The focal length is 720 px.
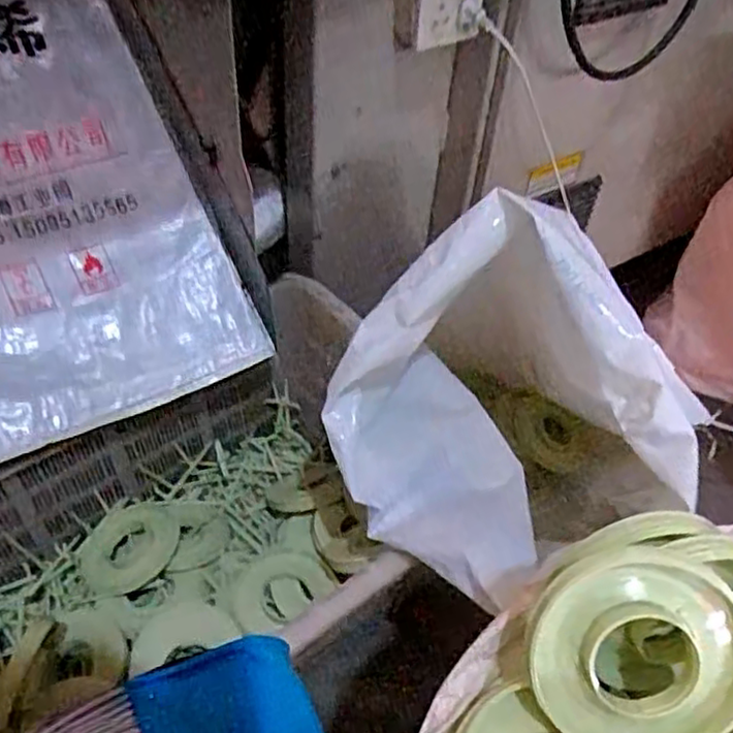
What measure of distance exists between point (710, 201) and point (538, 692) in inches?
38.73

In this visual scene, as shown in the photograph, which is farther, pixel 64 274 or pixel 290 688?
pixel 64 274

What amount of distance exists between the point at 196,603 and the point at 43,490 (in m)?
0.232

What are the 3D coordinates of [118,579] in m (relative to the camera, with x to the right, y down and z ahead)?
(-0.312, 0.269, 0.882)

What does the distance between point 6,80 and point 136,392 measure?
1.335 ft

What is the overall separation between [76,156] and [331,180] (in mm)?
317

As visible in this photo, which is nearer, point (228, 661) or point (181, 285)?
point (228, 661)

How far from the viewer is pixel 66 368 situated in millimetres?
850

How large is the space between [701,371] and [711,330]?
69 mm

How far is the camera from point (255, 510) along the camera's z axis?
3.265 ft

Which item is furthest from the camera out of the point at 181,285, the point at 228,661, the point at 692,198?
the point at 692,198

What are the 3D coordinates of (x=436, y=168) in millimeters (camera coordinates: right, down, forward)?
(94, -264, 1001)

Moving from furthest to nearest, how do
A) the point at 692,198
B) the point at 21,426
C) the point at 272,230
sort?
the point at 692,198 > the point at 272,230 > the point at 21,426

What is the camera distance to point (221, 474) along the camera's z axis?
1.033 meters

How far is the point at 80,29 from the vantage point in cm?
86.6

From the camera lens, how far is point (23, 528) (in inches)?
34.86

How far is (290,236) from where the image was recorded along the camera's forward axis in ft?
3.364

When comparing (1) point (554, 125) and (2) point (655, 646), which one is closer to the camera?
(2) point (655, 646)

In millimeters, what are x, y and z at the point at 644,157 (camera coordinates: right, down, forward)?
(426, -316, 1133)

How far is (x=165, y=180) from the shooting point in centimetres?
94.9

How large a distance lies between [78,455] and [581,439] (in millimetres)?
670

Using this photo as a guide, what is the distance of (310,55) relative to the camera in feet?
2.684

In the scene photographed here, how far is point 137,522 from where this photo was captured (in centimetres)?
94.8
